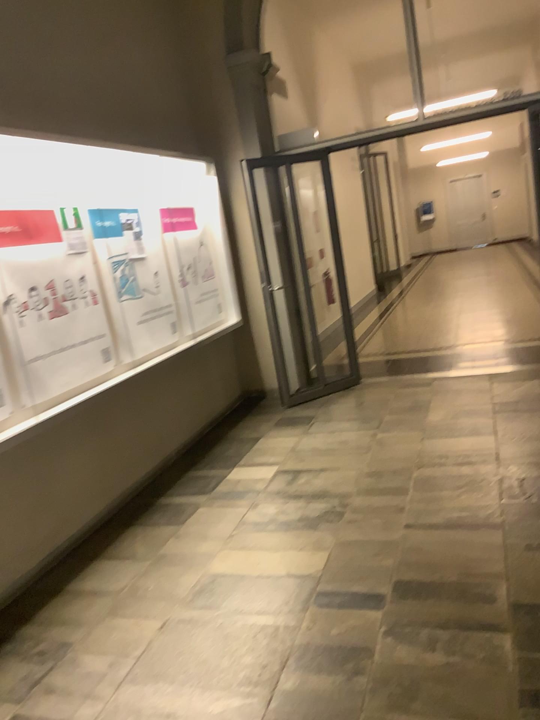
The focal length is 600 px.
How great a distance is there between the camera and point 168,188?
14.5 feet

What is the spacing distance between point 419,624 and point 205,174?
3.83m

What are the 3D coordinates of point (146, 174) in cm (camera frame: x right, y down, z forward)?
(-84, -123, 415)

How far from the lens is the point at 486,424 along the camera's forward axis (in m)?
3.92

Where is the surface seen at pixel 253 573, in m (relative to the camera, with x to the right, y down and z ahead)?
(-0.07, 1.01, 2.73)

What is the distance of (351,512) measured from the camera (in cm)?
314

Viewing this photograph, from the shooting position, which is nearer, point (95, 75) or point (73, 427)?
point (73, 427)

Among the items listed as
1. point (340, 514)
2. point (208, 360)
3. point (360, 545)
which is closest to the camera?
point (360, 545)

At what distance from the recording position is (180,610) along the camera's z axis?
2.54 m

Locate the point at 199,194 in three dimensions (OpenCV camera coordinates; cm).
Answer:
(-55, -127, 484)

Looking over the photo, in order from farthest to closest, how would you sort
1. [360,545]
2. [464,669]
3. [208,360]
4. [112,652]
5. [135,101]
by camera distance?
1. [208,360]
2. [135,101]
3. [360,545]
4. [112,652]
5. [464,669]

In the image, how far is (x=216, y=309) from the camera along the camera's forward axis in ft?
16.2

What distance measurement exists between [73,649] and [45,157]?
7.85ft

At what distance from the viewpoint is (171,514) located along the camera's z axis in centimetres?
348

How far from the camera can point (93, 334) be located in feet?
11.5

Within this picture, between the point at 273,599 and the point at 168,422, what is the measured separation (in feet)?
6.67

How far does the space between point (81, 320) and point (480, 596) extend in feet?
8.06

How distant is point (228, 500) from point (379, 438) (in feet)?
3.83

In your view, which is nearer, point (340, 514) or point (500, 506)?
point (500, 506)

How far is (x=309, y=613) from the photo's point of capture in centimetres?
237

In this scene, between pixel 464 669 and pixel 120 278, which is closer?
pixel 464 669

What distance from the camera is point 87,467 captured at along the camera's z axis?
3.46 m

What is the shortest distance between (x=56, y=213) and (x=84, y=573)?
1.91 m
